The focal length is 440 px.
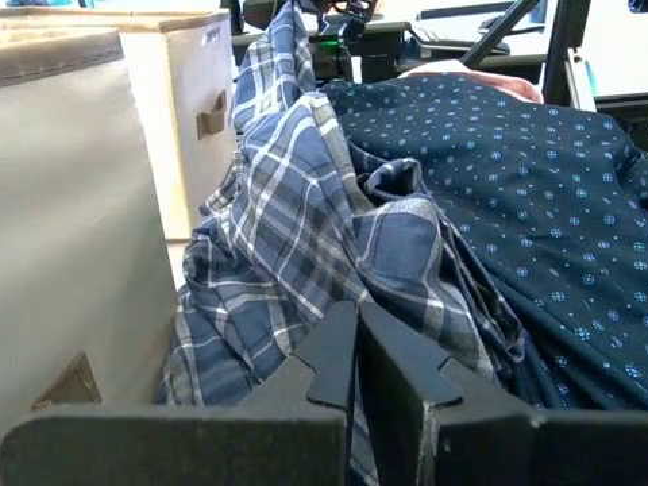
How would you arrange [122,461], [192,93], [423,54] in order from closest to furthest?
1. [122,461]
2. [192,93]
3. [423,54]

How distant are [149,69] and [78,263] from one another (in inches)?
11.11

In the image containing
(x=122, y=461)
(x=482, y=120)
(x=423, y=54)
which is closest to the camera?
(x=122, y=461)

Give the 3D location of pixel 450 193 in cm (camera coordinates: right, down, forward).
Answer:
(7.2, -2.8, 25.5)

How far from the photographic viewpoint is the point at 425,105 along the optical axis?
1.086 feet

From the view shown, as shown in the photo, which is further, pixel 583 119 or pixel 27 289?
pixel 583 119

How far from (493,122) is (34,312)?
28.0 cm

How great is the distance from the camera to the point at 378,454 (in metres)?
0.08

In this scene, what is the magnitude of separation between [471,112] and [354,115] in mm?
90

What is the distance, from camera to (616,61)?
797 mm

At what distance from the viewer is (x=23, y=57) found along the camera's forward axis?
0.11m

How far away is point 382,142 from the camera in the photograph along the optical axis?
299 mm

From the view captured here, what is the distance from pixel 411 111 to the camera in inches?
12.95

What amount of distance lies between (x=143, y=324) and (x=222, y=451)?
0.16 m

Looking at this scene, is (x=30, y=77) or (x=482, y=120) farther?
(x=482, y=120)

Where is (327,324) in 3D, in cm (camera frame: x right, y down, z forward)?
(0.1, 1.6, 8.8)

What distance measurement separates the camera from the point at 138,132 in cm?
17.0

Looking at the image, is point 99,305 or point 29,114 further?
point 99,305

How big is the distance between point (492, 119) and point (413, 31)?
80.7 cm

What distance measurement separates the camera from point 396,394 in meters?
0.07

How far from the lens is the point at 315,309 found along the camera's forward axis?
152 mm

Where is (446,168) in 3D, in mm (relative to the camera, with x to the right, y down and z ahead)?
(73, -45, 266)
